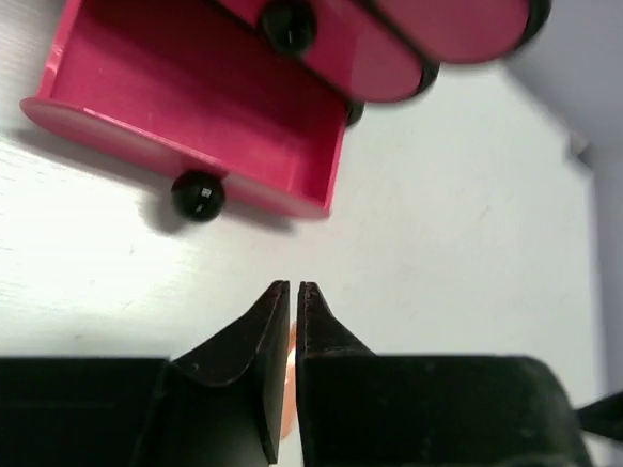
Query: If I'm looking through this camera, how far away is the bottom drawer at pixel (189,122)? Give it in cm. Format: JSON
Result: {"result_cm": 26.0}
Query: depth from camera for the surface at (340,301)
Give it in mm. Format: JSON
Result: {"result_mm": 332}
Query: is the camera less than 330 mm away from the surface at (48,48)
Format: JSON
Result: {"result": true}
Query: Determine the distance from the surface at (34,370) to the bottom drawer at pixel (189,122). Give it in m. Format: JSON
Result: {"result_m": 0.246}
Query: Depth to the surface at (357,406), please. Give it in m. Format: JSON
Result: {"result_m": 0.032}
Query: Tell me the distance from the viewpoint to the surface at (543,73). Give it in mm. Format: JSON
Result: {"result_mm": 606}
